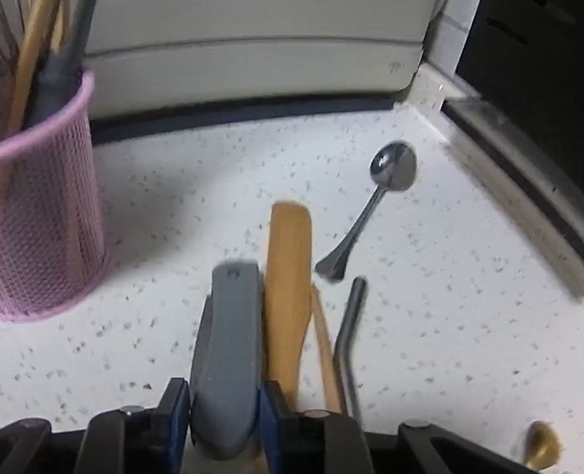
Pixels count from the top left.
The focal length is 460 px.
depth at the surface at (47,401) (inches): 6
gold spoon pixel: (541,450)
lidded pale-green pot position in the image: not in this picture
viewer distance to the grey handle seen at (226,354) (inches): 6
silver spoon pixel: (387,175)
